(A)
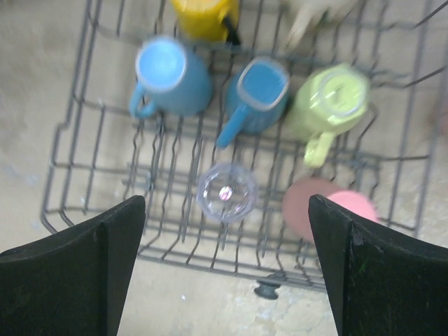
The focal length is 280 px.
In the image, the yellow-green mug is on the right.
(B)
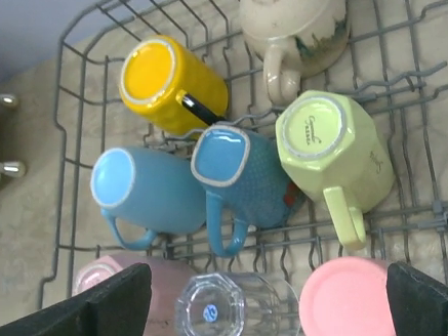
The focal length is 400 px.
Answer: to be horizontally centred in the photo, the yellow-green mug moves left.
